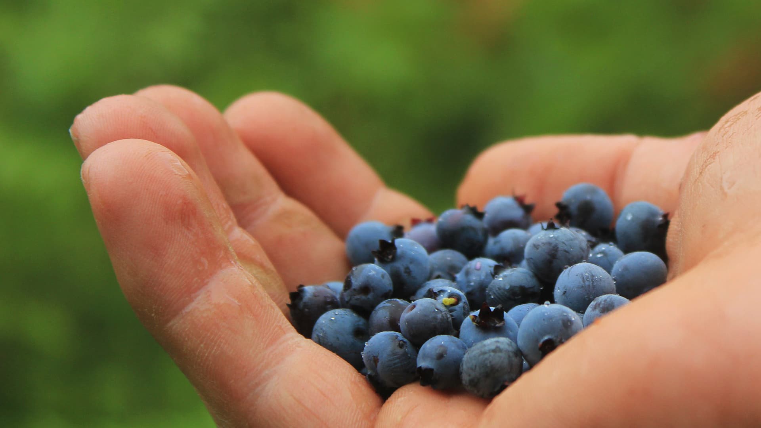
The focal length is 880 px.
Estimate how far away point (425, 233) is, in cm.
20.2
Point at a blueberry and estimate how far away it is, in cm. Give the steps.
Position in the image: (491, 366)
Edges: (465, 387), (517, 346)
Apparent span = √((517 − 465)² + (387 − 346)²) = 66 px
Physical span ≈ 1.0 cm
Depth = focal length × physical span ÷ apparent span = 880 × 1.0 ÷ 66 = 13.3 cm
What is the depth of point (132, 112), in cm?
16.0
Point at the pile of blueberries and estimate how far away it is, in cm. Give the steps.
Position in the image: (480, 277)
Edges: (301, 332), (663, 241)
Apparent span = √((663 − 301)² + (332 − 241)²) = 373 px
Physical span ≈ 7.0 cm
Depth = focal length × physical span ÷ apparent span = 880 × 7.0 ÷ 373 = 16.5 cm
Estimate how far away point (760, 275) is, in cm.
11.4
